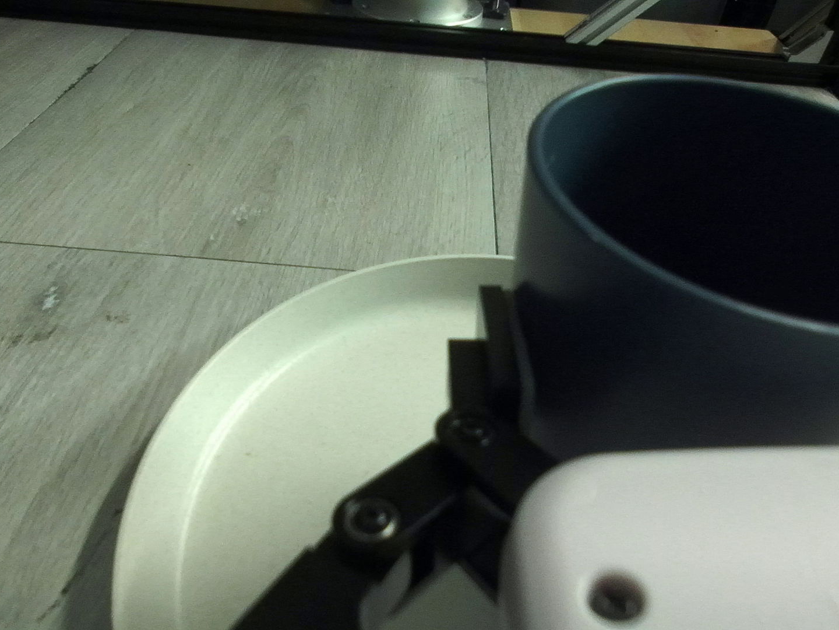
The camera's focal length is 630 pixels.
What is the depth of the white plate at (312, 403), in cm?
24.9
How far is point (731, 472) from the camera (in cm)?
7.8
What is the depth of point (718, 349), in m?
0.093
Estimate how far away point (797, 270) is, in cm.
15.0
